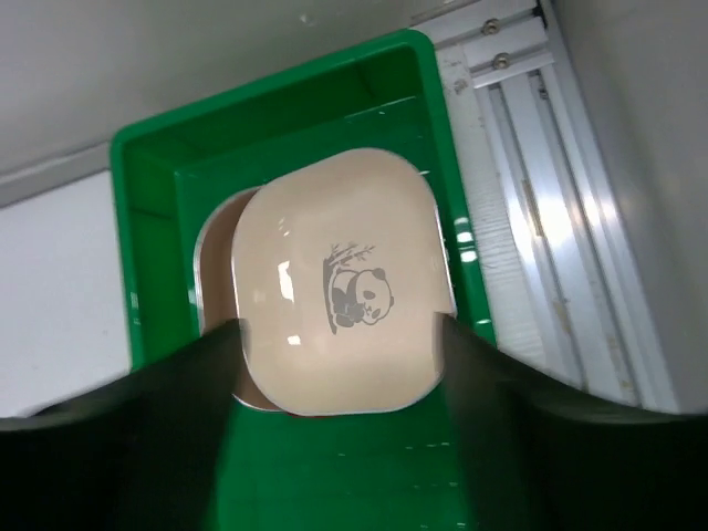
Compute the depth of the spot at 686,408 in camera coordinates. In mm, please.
279 millimeters

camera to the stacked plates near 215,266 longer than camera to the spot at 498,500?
Yep

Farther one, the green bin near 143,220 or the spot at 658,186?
The green bin near 143,220

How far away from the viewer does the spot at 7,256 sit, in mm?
424 millimeters

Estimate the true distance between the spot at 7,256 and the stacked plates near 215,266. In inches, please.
11.1 inches

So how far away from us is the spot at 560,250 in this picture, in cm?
30.8 centimeters

